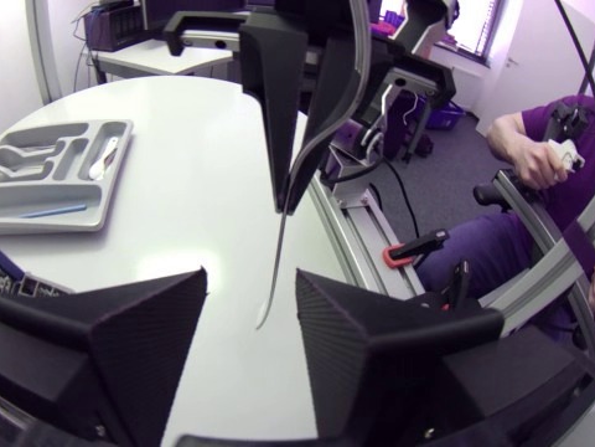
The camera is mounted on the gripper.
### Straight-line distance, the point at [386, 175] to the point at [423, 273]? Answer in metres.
About 1.341 metres apart.

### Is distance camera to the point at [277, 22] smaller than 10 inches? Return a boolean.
True

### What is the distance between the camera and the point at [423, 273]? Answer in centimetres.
I'd say 58.8 centimetres.

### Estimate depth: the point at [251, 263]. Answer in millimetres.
The camera is 359 millimetres from the point at [251, 263].

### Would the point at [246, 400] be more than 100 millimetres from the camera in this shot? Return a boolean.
True

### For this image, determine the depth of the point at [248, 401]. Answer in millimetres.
Somewhere near 248 millimetres.

